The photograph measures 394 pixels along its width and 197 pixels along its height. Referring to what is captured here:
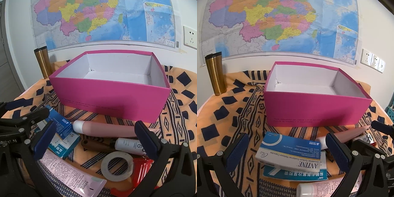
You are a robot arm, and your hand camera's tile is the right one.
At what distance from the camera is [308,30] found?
333 mm

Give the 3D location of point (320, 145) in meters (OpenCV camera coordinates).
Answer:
(0.047, 0.084, 0.153)

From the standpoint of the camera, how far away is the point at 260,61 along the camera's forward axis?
40.2 centimetres

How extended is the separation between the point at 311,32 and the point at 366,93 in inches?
12.96

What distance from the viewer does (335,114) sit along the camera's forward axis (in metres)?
0.220

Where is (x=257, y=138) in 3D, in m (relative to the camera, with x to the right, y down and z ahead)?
(-0.089, 0.093, 0.192)

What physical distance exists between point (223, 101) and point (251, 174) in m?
0.297

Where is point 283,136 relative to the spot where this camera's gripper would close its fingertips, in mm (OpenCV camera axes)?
(-10, 24, 34)

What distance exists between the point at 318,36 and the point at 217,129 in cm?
51.8

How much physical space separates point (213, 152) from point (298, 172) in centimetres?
19.9

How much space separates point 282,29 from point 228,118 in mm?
407

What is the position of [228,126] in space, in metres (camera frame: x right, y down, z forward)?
(-0.187, 0.074, 0.203)

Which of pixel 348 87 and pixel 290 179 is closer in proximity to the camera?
pixel 290 179

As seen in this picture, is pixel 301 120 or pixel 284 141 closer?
pixel 284 141

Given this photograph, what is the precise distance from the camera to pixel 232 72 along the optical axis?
16.24 inches

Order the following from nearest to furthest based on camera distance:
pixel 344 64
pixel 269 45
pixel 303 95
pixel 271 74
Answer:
pixel 303 95
pixel 271 74
pixel 269 45
pixel 344 64

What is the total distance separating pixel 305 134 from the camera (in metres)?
0.222

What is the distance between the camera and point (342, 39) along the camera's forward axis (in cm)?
34.8

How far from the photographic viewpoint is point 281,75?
0.396 metres

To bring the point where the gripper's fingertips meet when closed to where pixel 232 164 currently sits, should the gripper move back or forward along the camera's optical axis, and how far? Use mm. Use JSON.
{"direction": "back", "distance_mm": 75}

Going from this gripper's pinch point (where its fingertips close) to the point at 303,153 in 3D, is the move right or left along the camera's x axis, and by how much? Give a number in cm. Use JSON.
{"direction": "right", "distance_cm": 2.7}

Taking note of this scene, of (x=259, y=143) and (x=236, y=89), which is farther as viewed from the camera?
(x=236, y=89)

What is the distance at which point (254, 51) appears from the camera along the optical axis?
373 mm

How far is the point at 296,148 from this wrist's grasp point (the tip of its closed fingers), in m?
0.045

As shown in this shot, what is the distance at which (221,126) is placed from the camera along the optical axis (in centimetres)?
19.5

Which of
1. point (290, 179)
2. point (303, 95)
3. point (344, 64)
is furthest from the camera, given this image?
point (344, 64)

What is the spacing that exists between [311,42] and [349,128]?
0.377 meters
